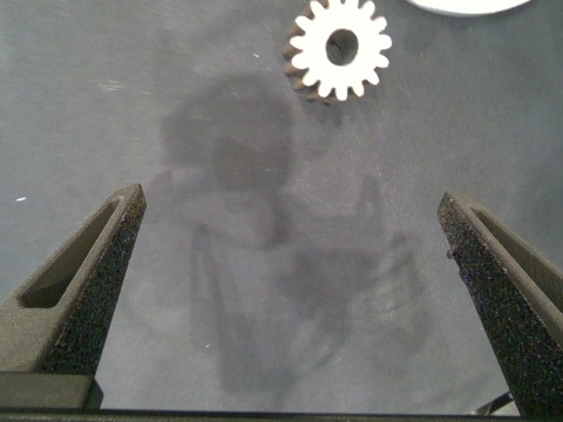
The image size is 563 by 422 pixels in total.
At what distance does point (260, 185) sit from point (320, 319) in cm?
8.5

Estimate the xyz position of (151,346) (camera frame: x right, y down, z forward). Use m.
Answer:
(-0.071, 0.074, 0.205)

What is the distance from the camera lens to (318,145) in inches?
7.58

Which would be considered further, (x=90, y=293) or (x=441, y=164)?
(x=441, y=164)

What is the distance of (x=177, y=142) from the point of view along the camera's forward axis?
180 mm

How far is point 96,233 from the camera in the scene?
0.097 meters

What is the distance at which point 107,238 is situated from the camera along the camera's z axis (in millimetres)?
95

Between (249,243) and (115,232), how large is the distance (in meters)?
0.104

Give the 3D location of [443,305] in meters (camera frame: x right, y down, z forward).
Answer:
(0.095, 0.056, 0.229)

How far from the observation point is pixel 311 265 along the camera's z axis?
0.684ft

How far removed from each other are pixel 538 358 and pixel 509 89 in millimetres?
167

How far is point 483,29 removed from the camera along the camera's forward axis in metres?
0.192

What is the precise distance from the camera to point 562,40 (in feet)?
0.658

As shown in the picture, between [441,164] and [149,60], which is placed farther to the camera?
[441,164]

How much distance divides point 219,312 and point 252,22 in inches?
5.78

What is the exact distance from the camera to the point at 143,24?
164 mm

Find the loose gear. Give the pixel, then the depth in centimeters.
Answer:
[340,49], 17.0 centimeters

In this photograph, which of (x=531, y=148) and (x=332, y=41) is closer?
(x=332, y=41)
